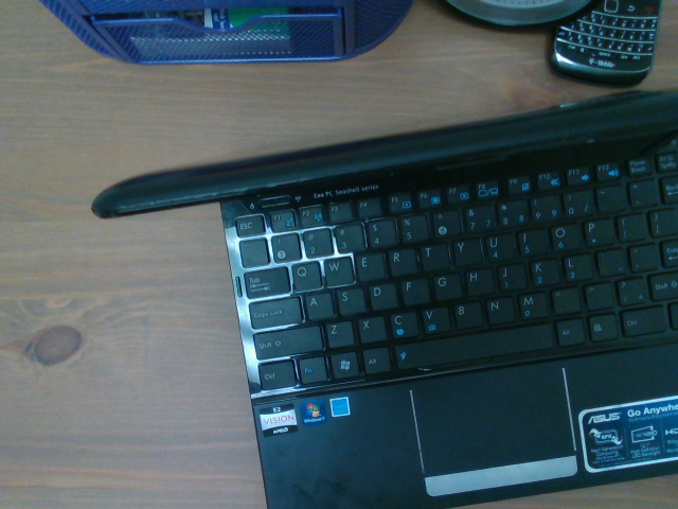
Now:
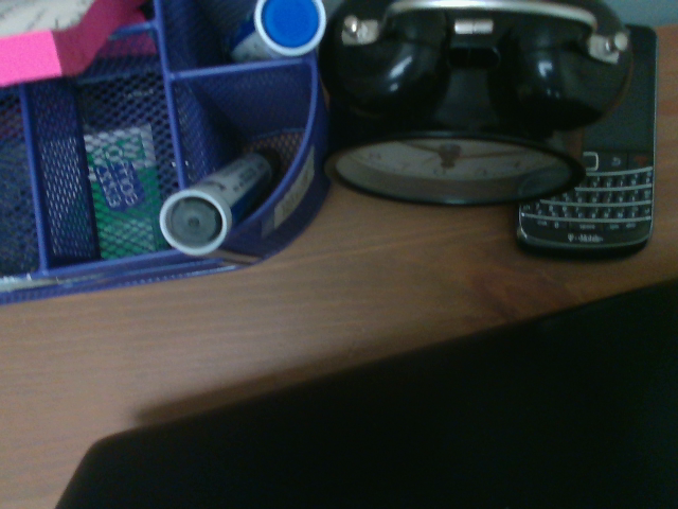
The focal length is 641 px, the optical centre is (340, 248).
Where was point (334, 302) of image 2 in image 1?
[403, 97]
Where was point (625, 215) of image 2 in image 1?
[633, 49]
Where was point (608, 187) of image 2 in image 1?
[623, 26]
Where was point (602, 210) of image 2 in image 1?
[616, 43]
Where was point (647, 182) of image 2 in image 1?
[652, 27]
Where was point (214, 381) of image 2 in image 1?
[304, 145]
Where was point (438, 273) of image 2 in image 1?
[486, 83]
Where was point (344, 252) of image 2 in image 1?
[415, 60]
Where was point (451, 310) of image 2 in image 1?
[493, 112]
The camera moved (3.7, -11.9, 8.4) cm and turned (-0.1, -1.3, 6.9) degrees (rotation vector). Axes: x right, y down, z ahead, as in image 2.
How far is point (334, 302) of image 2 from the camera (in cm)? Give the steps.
Same point in image 1: (403, 97)
Lens distortion: small
Corrected for the turn = (403, 97) rotated by (0.1, 1.3, -6.9) degrees = (399, 88)
Shift in y = 88 − 302 = -214 px
Pixels from centre = 88 − 248 = -160 px
Depth = (focal length × move down − pixels from centre × move ahead) / shift = (641 × (-11.9) − (-160) × 8.4) / (-214) = (-7627.9 − (-1344)) / (-214) = -6283.9 / (-214) = 29.4 cm
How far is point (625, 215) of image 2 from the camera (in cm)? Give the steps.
Same point in image 1: (633, 49)
Lens distortion: small
Corrected for the turn = (633, 49) rotated by (0.1, 1.3, -6.9) degrees = (624, 11)
Shift in y = 11 − 215 = -204 px
Pixels from centre = 11 − 248 = -237 px
Depth = (focal length × move down − pixels from centre × move ahead) / shift = (641 × (-11.9) − (-237) × 8.4) / (-204) = (-7627.9 − (-1990.8)) / (-204) = -5637.1 / (-204) = 27.6 cm
